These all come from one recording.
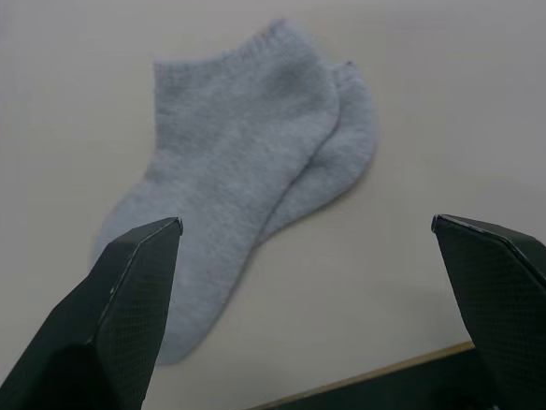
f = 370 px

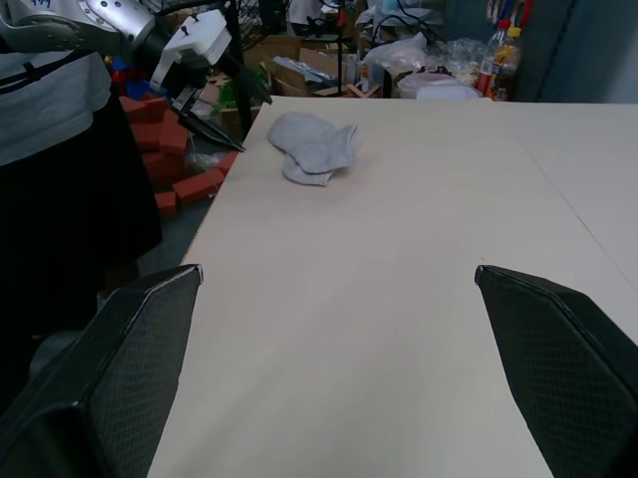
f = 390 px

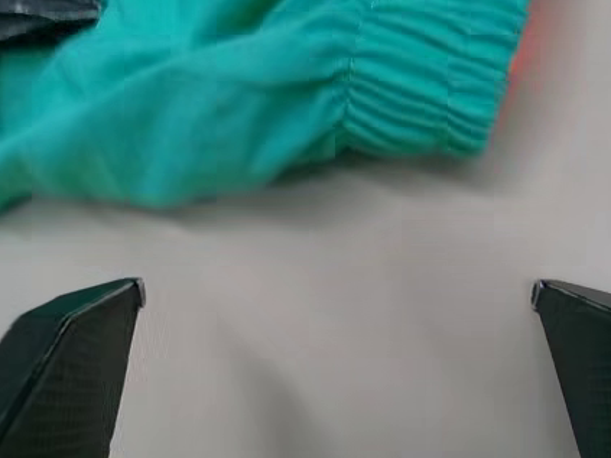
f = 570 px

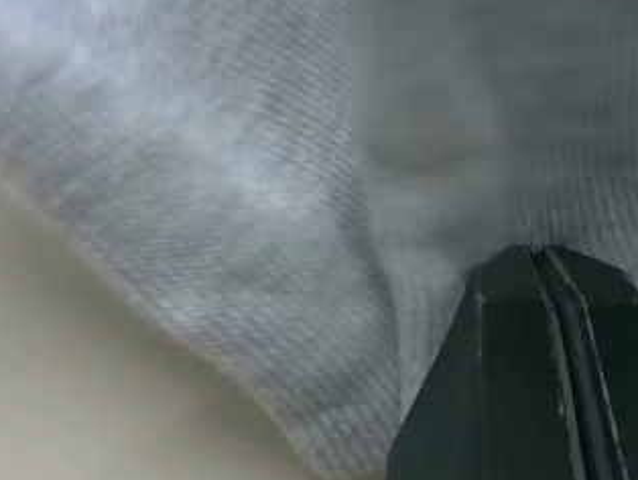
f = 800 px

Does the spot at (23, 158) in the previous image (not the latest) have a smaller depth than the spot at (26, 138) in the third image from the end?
Yes

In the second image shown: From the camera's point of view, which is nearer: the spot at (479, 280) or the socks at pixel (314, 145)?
spot at (479, 280)

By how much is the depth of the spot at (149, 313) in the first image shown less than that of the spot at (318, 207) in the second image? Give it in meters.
0.340

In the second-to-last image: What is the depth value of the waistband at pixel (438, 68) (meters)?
0.103

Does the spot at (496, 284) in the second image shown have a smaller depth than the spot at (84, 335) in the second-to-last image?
No

